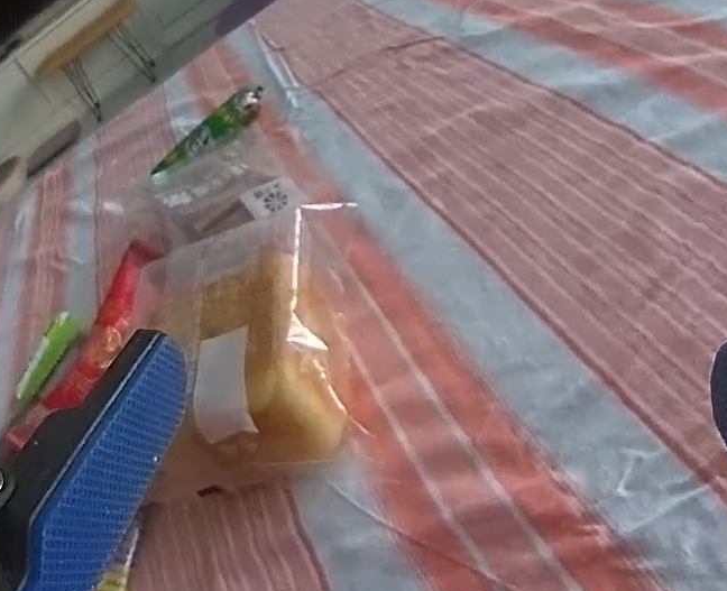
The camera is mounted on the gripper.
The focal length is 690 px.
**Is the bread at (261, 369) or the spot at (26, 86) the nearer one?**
The bread at (261, 369).

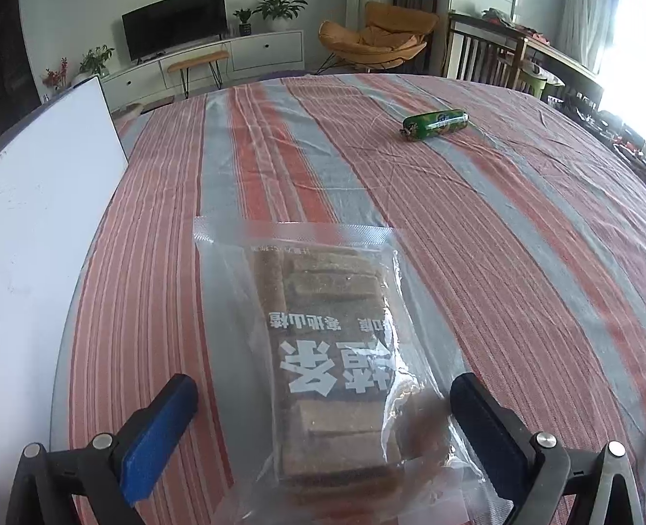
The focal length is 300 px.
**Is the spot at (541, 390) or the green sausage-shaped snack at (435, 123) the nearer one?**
The spot at (541, 390).

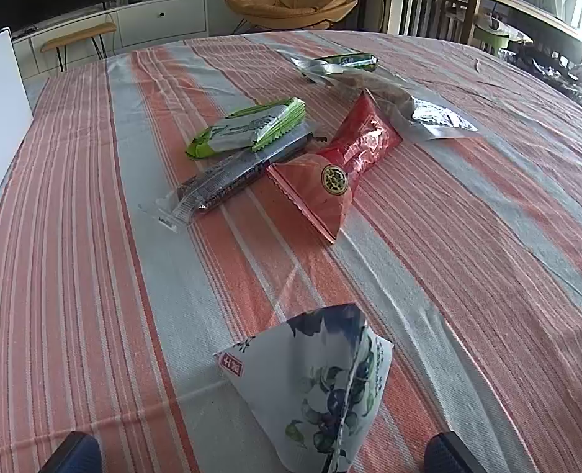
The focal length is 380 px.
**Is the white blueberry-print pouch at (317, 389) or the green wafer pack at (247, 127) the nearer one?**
The white blueberry-print pouch.

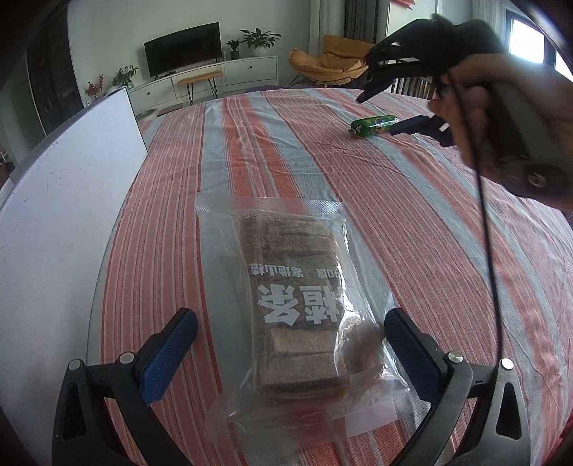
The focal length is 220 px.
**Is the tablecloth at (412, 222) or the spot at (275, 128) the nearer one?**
The tablecloth at (412, 222).

